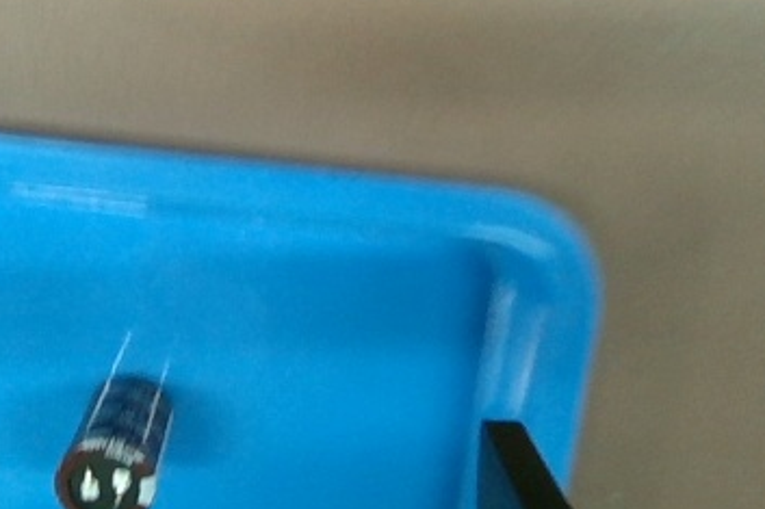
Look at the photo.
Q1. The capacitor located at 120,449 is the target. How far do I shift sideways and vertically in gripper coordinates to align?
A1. It's 0.038 metres to the left and 0.034 metres down.

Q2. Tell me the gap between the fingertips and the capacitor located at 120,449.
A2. I'd put it at 0.096 metres.

